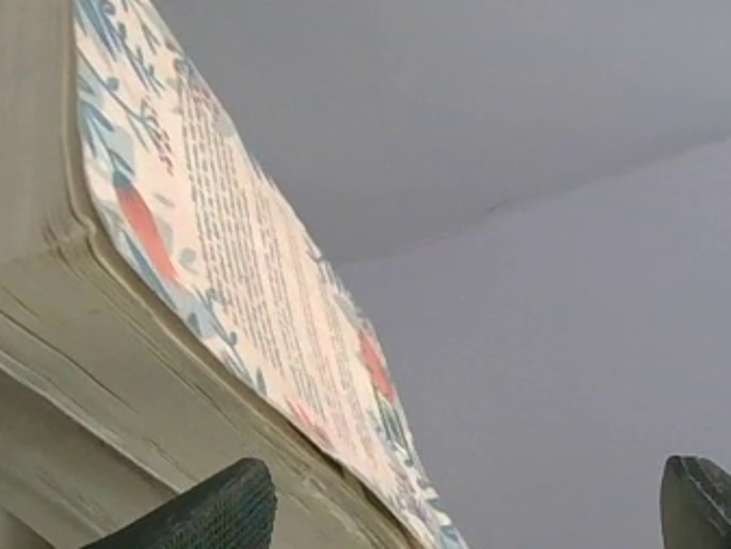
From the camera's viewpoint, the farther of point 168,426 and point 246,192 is point 246,192.
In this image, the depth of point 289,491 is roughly 23.5 centimeters.
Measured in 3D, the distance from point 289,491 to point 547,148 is 64.1 centimeters.
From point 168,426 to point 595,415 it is 74.8 centimeters.
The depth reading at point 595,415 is 89.7 centimeters.
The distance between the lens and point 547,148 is 82.8 centimeters.
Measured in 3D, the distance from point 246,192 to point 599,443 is 68.6 centimeters.
